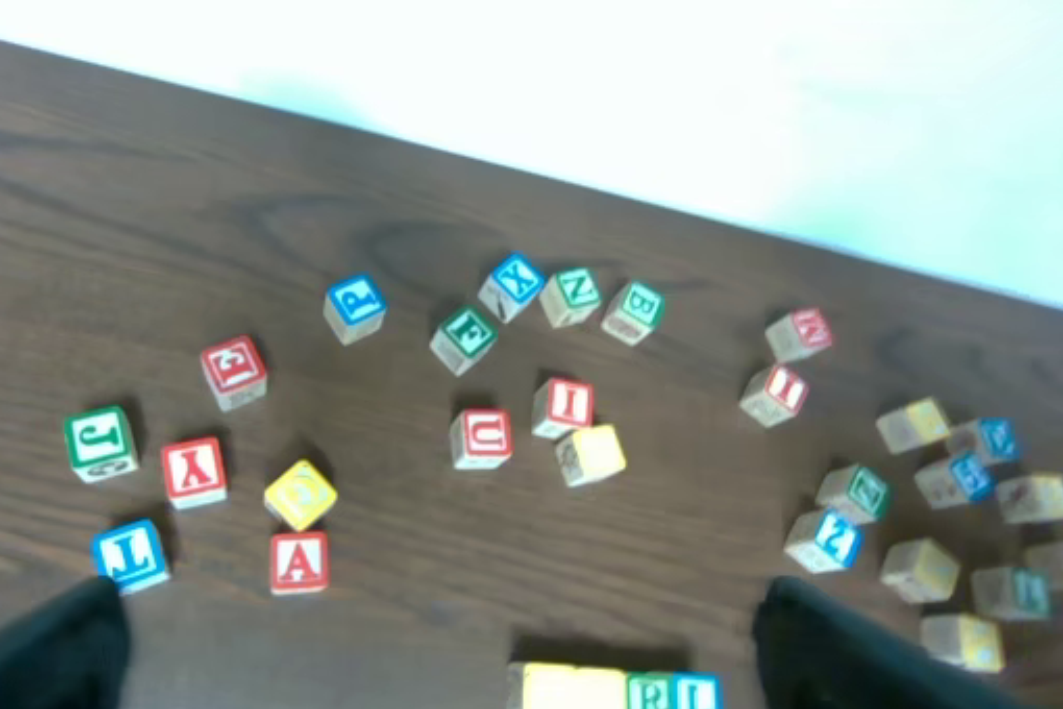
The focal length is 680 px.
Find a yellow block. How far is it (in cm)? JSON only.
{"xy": [299, 497], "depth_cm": 38.1}
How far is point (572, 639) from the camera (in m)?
0.42
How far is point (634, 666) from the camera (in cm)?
42.1
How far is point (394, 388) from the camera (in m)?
0.45
